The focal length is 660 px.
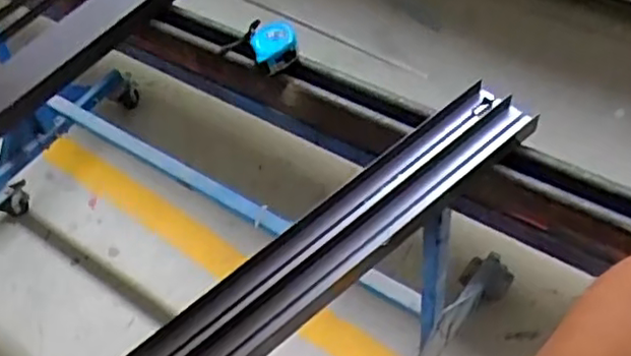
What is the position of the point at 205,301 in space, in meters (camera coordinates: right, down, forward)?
(-0.128, 0.144, 0.748)

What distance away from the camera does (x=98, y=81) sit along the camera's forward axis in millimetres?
2162

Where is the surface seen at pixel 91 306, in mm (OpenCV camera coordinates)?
(-721, 414, 2052)

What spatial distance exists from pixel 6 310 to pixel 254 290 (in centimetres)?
150.4

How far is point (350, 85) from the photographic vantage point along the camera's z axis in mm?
975

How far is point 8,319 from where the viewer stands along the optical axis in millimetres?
1934

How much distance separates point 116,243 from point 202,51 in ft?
3.47

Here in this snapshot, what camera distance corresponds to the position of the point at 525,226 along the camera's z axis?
2.726 feet

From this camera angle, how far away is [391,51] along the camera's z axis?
7.570 feet

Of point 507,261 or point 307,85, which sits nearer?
point 307,85

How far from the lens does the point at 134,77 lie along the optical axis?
2.34 m

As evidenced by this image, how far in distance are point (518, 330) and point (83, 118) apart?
1260 millimetres

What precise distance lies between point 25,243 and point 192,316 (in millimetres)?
1543

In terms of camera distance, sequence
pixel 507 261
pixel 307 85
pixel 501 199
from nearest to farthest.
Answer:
pixel 501 199
pixel 307 85
pixel 507 261

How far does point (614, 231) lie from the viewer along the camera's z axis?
803 mm

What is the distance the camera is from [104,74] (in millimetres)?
2209

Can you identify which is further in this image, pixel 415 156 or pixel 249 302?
pixel 415 156

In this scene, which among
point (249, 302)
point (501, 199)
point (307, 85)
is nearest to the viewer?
point (249, 302)

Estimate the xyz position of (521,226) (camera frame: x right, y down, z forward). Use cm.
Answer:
(25.2, 6.2, 83.1)

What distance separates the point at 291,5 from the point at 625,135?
4.476ft

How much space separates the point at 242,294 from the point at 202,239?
1.47 m

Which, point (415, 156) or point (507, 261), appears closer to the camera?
point (415, 156)

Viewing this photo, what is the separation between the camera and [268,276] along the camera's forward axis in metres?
0.76
